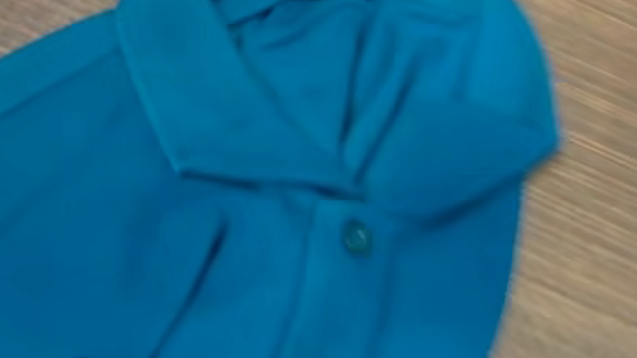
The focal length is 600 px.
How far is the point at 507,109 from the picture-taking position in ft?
0.817

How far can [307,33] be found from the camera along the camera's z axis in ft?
0.876

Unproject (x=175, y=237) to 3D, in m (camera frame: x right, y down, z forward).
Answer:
(-0.053, 0.022, 0.235)

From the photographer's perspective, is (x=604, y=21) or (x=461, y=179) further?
(x=604, y=21)

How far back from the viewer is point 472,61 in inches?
10.07

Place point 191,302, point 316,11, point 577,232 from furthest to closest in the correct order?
point 316,11, point 577,232, point 191,302

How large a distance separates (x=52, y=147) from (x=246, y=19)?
9.6 centimetres

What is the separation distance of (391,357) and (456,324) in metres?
0.028

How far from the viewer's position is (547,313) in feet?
0.769

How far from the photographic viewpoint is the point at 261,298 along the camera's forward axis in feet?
0.724

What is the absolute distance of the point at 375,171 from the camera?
9.35 inches

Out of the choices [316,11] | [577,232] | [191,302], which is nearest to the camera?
[191,302]

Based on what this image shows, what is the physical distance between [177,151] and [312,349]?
0.095m

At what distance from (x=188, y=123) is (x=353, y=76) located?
71 mm

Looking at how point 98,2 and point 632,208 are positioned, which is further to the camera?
point 98,2

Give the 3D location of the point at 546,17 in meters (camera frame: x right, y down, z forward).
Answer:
(0.111, -0.079, 0.279)

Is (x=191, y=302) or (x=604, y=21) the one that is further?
(x=604, y=21)

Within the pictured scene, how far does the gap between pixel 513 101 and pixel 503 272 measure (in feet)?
0.242

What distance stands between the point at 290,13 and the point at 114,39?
3.02 inches

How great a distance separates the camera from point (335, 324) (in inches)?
8.58

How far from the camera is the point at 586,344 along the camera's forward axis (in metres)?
0.230

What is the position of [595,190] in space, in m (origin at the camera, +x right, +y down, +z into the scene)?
(0.123, 0.005, 0.250)

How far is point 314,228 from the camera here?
22.7 centimetres
